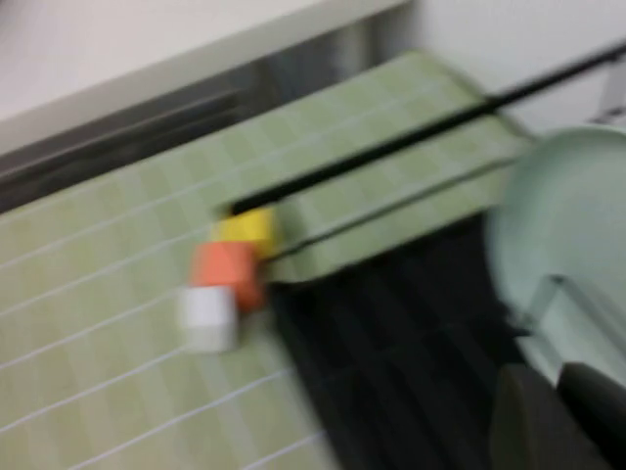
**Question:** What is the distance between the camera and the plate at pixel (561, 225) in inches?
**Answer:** 12.1 in.

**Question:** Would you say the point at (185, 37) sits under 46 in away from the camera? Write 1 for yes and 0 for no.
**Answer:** 1

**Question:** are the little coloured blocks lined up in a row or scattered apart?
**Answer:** they're lined up together in a row.

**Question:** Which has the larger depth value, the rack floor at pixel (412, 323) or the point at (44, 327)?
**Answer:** The point at (44, 327).

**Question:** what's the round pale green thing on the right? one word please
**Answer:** plate

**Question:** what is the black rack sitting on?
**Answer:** the black rack is on a green surface with a checked pattern of pale lines.

